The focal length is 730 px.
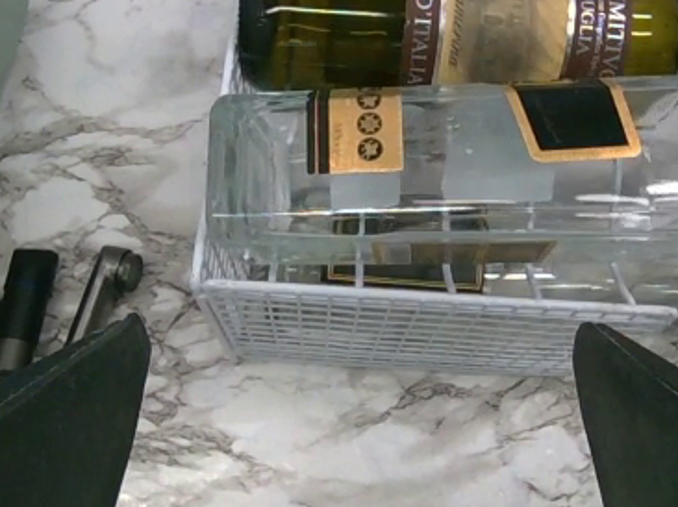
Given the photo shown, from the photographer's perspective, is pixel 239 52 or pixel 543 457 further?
pixel 543 457

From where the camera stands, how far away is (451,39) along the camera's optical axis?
1.019 feet

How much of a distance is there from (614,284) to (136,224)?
0.947 feet

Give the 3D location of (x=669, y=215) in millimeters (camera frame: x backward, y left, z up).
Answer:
(-277, -131, 15)

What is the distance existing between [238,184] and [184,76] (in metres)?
0.24

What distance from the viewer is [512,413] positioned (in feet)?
1.39

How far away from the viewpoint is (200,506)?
1.325 ft

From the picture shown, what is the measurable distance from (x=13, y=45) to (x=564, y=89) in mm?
377

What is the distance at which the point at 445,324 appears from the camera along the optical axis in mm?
322

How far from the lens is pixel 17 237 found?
457mm

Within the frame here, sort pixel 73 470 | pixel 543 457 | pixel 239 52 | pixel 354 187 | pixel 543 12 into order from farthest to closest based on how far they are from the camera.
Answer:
pixel 543 457 > pixel 239 52 > pixel 543 12 > pixel 354 187 > pixel 73 470

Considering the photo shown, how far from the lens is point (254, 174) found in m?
0.28

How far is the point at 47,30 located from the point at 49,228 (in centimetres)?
14.8

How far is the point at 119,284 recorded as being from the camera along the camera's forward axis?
0.43 m

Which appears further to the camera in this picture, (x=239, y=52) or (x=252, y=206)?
(x=239, y=52)

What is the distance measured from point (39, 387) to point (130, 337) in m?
0.04

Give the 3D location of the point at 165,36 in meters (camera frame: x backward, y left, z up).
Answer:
(-0.509, 0.119, 0.151)

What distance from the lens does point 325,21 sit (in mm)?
312

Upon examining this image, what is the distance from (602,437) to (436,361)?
269 millimetres

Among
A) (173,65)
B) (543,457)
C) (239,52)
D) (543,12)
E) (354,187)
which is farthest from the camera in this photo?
(173,65)

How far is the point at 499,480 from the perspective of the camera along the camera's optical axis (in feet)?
1.34

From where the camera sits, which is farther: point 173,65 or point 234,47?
point 173,65

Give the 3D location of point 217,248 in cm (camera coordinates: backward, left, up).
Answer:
(-31.1, 5.1, 0.2)
